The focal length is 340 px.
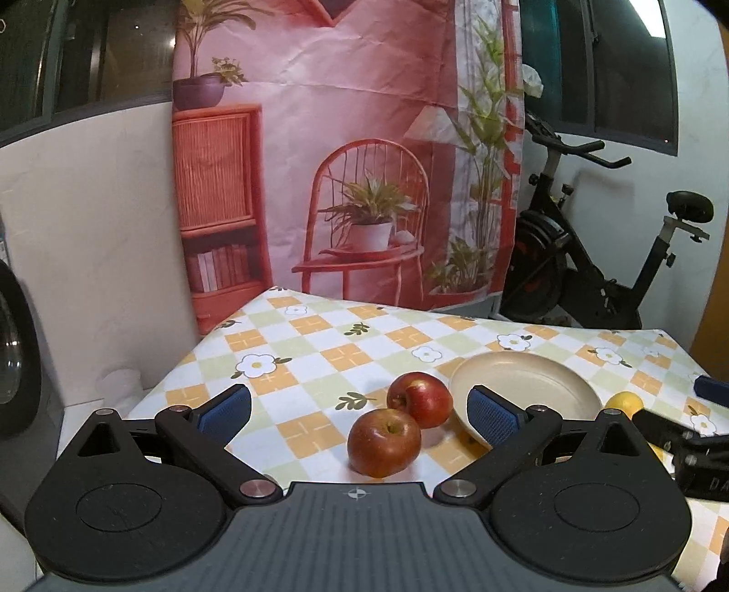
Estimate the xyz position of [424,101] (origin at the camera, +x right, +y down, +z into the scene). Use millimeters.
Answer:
(209, -640, 905)

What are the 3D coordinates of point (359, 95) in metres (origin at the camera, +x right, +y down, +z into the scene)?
(0.005, -0.579, 0.803)

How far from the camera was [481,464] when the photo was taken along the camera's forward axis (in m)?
0.068

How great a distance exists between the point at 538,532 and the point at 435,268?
1.191 metres

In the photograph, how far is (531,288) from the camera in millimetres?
1408

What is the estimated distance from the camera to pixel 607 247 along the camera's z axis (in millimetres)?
1259

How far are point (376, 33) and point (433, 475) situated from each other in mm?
1042

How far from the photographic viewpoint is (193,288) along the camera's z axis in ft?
2.582

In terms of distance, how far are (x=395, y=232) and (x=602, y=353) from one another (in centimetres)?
72.0

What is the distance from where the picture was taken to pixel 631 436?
0.218 feet

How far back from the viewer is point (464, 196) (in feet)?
3.727

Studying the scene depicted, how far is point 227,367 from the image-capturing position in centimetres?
43.9

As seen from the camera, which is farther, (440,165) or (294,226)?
(440,165)

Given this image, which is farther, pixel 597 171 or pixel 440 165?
pixel 597 171

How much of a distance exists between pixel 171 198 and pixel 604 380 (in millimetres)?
1171

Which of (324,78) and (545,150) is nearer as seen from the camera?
(324,78)

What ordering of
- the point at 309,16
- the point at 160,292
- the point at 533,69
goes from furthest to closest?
1. the point at 533,69
2. the point at 160,292
3. the point at 309,16

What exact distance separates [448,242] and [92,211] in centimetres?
121.6

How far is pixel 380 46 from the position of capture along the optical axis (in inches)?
30.01

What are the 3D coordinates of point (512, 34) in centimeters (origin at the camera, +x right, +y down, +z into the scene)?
(62.7, -110.9, 93.6)

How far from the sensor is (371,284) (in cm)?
107.3

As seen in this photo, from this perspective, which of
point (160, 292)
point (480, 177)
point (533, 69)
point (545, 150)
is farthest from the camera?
point (533, 69)

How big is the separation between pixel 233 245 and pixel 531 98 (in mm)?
1742
